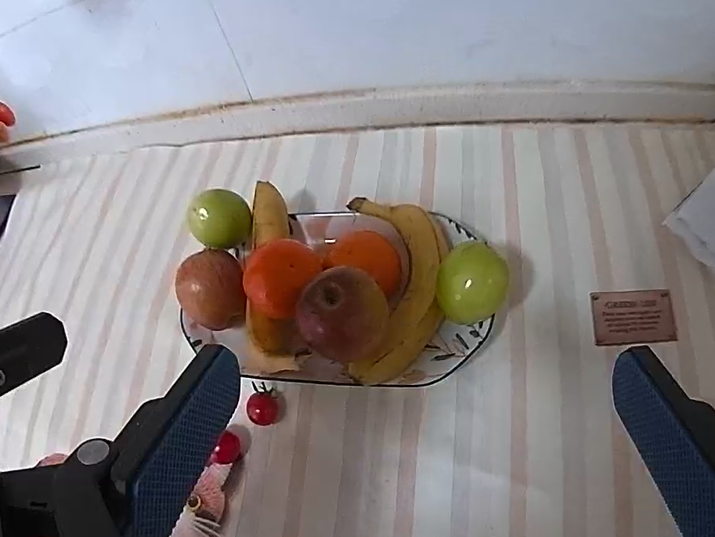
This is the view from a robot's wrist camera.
- Does the width of the red apple near (342, 313) fall short of 49 mm?
- No
- How must the red apple near (342, 313) translate in the camera frame (left/right, up/down, forward/back) to arrive where the patterned oval plate near (474, 337) is? In millimetres, please. A rough figure will do.
- Right by 91 mm; down by 30 mm; forward by 57 mm
- From the camera's view, to reach the patterned oval plate near (474, 337), which way must the brownish apple near (209, 288) travel horizontally?
- Right
- The small brown card is the target. Which way does the brownish apple near (209, 288) have to move in the image to reach it, right or left?
- Right
